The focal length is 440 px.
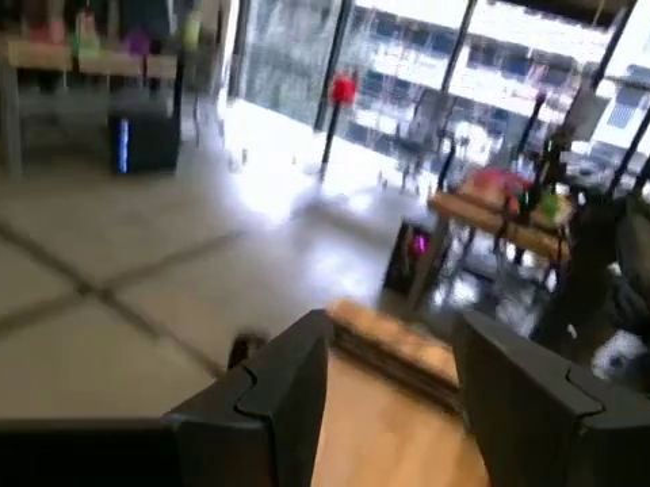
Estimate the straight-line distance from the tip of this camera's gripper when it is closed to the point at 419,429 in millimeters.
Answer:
674

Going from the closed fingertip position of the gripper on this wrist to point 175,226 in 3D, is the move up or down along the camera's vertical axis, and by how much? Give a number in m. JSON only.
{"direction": "up", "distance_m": 0.136}

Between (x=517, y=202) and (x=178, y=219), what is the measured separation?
7.506 ft

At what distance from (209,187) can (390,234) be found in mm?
1616

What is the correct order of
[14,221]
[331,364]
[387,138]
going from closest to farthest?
1. [331,364]
2. [14,221]
3. [387,138]

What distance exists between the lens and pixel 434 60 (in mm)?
4573

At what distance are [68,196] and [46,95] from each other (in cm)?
74.9

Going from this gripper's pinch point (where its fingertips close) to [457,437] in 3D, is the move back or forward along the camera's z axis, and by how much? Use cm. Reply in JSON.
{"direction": "forward", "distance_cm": 59.2}

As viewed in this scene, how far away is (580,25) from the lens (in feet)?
12.938

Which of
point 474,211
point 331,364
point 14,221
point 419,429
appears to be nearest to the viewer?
point 419,429

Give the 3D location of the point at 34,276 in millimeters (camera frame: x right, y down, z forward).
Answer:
(-1444, 166, 2280)

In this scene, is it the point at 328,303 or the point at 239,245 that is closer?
the point at 328,303

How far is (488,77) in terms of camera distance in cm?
437.7

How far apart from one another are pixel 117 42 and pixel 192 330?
2.617m

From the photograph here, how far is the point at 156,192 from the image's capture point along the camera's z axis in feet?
11.628

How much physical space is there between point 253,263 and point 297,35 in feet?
11.043

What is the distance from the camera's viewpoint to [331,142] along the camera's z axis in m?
5.154

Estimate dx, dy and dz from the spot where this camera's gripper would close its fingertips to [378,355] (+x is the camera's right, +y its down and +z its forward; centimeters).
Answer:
(8.5, 19.4, 72.3)

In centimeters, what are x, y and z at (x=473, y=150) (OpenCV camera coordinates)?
(158.7, -99.1, 458.7)

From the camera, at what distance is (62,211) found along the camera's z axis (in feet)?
9.686

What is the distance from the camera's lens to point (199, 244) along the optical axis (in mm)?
2953

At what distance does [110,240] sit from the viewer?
2749mm

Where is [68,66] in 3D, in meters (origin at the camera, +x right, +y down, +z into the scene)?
(-1.786, -1.234, 3.187)

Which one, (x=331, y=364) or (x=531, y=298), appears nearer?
(x=331, y=364)

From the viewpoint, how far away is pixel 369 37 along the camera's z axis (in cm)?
480.0

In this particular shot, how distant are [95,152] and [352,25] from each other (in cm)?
295.0
